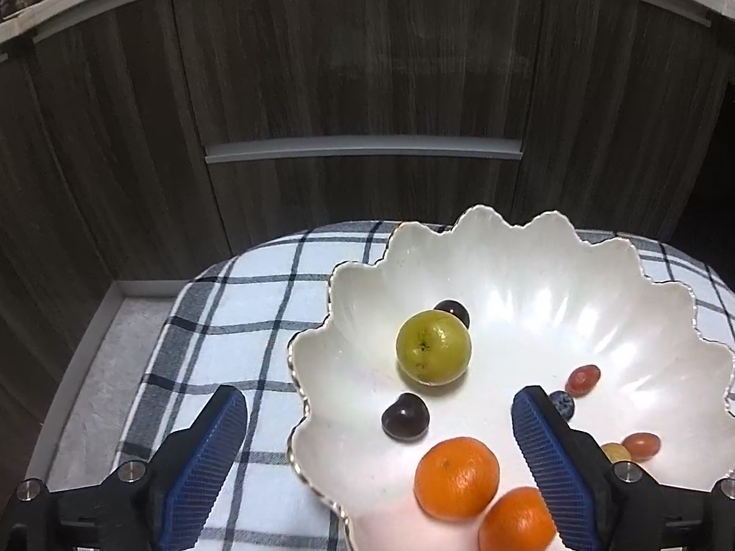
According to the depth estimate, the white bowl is 0.297 meters from the camera.
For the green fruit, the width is 0.046 meters.
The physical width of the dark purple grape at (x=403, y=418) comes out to 0.028 meters.
